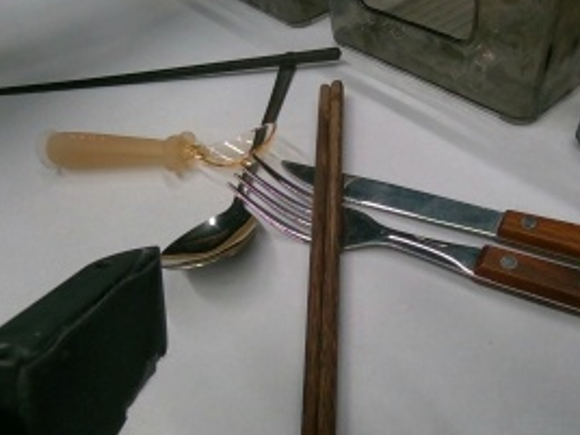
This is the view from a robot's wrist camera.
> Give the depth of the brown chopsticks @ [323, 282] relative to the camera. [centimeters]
The brown chopsticks @ [323, 282] sits about 17.2 cm away.
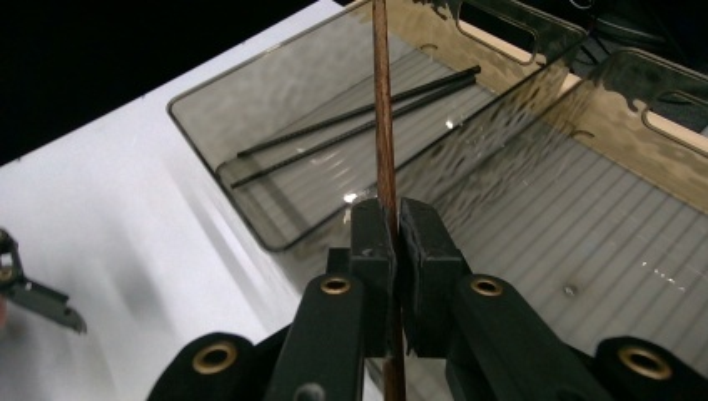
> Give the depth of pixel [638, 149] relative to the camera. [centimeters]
Pixel [638, 149] sits about 26.3 cm away.
